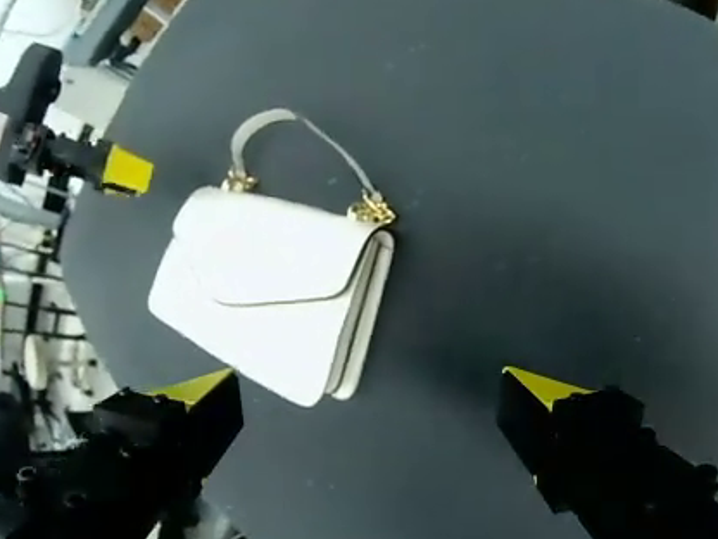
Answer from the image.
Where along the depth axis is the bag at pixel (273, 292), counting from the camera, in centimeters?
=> 25.0 centimeters
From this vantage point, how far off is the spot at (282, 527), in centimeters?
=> 28.4 centimeters
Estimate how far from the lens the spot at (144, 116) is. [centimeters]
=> 49.2 centimeters
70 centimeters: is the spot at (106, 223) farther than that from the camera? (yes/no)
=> No
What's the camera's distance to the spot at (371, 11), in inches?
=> 12.9 inches
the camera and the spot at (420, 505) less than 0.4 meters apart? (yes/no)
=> Yes
